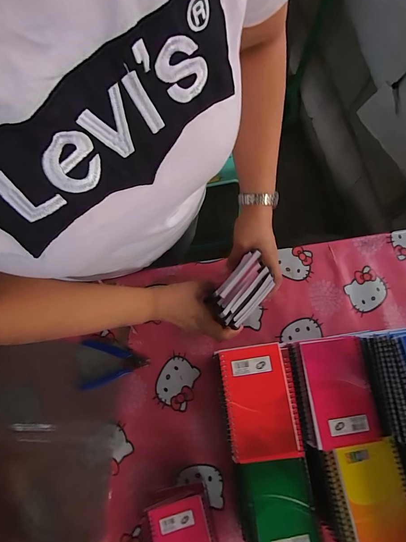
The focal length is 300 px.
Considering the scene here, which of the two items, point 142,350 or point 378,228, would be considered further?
point 378,228

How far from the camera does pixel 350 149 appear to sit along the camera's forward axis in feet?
3.752

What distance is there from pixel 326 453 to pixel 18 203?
1.470 ft

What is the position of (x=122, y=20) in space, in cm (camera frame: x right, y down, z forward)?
(-4.5, -13.8, 16.8)

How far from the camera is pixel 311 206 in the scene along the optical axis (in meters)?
1.393

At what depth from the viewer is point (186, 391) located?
520 millimetres

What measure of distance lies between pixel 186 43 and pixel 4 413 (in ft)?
1.930

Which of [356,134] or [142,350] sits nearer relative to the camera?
[142,350]

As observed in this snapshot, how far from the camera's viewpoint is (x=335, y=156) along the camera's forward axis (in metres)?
1.244

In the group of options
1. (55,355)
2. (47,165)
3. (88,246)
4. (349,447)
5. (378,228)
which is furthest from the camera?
(378,228)

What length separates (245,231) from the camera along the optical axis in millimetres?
443

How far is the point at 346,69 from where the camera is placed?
1.086 meters

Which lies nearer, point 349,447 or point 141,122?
point 141,122

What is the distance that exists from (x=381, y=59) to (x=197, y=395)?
1.067 meters

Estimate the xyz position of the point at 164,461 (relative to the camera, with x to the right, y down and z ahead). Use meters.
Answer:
(-0.065, 0.321, 0.497)

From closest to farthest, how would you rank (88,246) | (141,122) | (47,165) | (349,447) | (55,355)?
(47,165), (141,122), (88,246), (349,447), (55,355)

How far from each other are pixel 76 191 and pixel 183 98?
9.9 centimetres

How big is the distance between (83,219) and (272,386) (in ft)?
1.005

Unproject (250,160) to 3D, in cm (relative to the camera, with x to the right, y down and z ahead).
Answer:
(6.7, -15.6, 42.6)

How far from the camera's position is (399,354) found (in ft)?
1.174

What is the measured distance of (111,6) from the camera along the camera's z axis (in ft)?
0.535

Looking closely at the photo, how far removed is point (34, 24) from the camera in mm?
146

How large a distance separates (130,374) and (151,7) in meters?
0.492
